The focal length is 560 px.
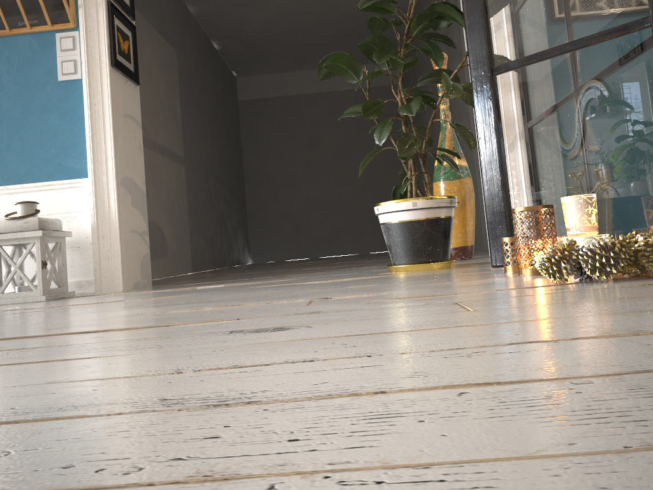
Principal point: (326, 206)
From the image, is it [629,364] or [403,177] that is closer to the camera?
[629,364]

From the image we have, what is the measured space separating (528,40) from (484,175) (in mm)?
450

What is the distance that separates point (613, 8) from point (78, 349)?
1.60 m

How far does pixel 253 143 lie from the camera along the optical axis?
902cm

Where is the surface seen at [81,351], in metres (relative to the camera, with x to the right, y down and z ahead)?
(-0.37, 0.22, 0.86)

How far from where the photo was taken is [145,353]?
79cm

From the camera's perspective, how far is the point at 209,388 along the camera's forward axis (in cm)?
54

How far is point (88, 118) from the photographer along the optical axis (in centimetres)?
290

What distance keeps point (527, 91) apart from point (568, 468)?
1665 mm

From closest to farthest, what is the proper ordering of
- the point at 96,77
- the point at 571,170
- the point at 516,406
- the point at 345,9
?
the point at 516,406, the point at 571,170, the point at 96,77, the point at 345,9

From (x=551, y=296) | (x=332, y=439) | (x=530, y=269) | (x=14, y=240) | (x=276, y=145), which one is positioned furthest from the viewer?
(x=276, y=145)

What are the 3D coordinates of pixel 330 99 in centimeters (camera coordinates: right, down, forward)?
(7, -171, 901)

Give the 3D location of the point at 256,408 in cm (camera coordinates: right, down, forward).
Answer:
(-6, 16, 45)

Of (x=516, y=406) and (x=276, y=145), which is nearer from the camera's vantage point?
(x=516, y=406)

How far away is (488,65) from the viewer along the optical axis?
188cm

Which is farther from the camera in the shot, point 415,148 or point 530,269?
point 415,148

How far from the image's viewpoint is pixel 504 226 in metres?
1.84

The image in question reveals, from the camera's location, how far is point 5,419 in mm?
489

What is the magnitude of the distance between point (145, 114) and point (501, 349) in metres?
4.55

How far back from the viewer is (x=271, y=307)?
4.25 ft

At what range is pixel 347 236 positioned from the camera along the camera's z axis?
8840 millimetres

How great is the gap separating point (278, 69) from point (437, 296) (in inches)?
318

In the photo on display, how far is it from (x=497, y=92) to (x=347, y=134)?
7.14 metres
